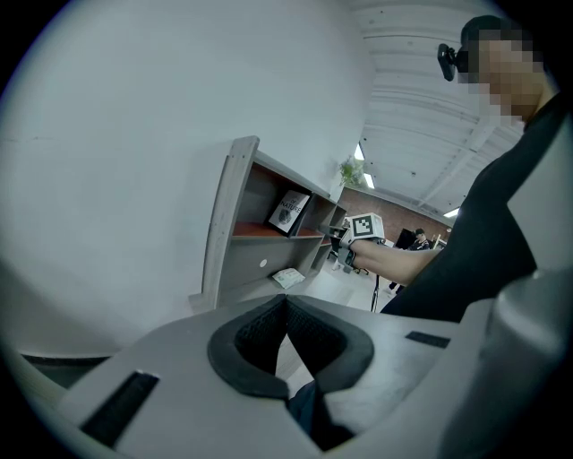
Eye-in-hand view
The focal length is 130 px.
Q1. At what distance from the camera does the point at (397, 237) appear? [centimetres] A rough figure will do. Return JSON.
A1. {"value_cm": 460}

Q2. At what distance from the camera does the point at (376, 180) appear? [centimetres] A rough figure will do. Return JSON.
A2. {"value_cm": 414}

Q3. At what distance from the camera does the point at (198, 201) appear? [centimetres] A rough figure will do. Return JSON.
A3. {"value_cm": 36}

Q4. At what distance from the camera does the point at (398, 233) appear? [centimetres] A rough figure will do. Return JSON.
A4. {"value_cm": 458}

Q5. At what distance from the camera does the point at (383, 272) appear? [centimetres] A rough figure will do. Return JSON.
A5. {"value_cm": 33}

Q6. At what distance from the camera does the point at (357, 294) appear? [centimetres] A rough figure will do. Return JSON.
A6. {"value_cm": 259}

